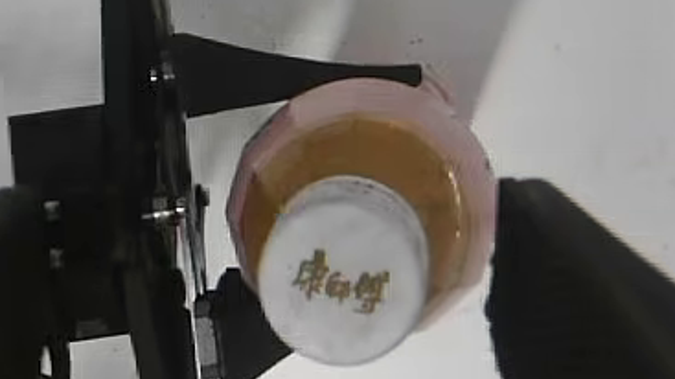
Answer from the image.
How much is the width of the white cap (m)? Roughly is fine.
Around 0.03 m

Along the viewing direction, how far away is the bottle (m)? Roughly is fine.
Around 0.16 m

